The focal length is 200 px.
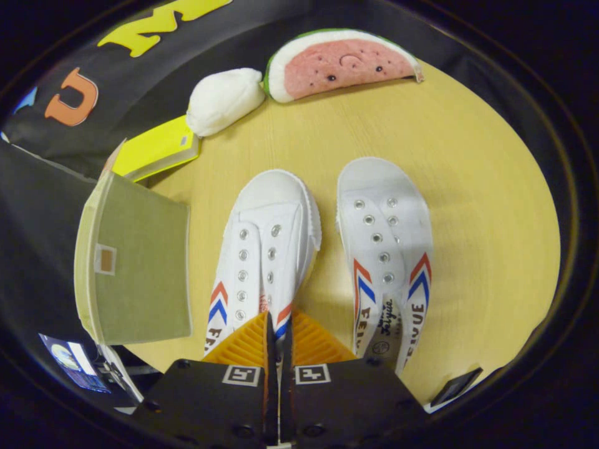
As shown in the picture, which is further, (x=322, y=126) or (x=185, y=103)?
(x=185, y=103)

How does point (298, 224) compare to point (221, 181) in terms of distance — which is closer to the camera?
point (298, 224)

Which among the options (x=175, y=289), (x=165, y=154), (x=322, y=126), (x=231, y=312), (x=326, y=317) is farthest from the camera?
(x=165, y=154)

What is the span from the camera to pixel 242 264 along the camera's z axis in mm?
143

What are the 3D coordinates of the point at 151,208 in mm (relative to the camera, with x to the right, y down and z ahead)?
(-218, -29, 240)

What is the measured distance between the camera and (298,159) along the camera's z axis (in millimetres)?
276

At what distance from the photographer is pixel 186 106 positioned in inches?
18.64

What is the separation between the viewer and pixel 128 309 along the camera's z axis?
16.0 cm

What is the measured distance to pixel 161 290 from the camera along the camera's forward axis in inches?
8.67

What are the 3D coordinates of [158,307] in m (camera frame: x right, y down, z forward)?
(-0.194, 0.134, 0.206)

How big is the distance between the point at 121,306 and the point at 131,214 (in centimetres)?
14.5

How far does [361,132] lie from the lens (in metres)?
0.255

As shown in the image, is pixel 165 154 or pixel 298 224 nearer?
pixel 298 224

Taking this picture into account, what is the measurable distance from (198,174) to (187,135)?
11.8cm

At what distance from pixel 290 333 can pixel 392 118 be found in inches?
13.26

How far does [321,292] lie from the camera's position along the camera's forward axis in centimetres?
19.9

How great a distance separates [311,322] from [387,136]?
10.80 inches

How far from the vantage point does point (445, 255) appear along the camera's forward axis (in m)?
0.164

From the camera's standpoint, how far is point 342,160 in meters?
0.251

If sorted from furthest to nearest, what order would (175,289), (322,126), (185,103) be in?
1. (185,103)
2. (322,126)
3. (175,289)

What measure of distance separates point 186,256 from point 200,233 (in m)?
0.050

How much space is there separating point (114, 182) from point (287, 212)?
25.1cm

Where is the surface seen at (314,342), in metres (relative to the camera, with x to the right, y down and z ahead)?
(0.010, 0.075, 0.093)
